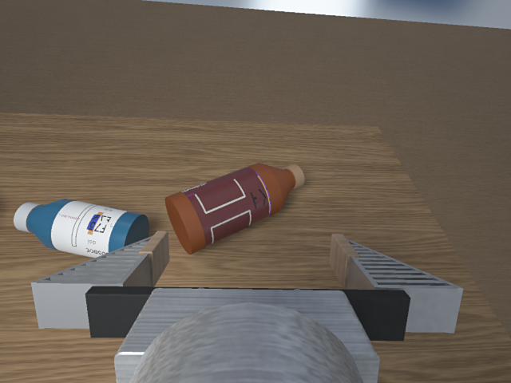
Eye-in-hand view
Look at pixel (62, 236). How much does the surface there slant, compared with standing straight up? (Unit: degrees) 33
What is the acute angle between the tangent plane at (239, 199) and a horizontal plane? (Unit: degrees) 36
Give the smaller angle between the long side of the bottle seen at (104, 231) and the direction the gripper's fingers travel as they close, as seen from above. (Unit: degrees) 10
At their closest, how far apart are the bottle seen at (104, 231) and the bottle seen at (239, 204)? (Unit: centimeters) 2
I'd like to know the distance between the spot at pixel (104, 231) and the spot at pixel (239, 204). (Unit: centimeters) 13
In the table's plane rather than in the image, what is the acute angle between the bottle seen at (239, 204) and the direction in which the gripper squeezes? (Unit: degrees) 34
